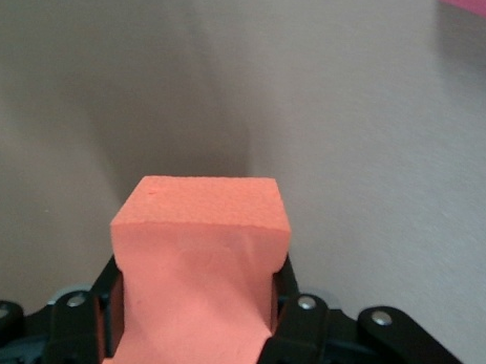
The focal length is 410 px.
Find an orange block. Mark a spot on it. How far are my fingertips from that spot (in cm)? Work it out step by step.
Where the fingertips would meet: pixel (202, 279), depth ≈ 16.4 cm
Orange block: pixel (202, 242), depth ≈ 12.8 cm
Forward = object depth − fingertip depth = 12.8 − 16.4 = -3.6 cm
Right of the fingertips ≈ 0.2 cm
Down from the fingertips ≈ -2.5 cm
Total distance = √(forward² + right² + down²) = √((-3.6)² + 0.2² + (-2.5)²) = 4.4 cm
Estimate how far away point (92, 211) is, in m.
0.23
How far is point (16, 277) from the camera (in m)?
0.25
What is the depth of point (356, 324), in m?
0.11
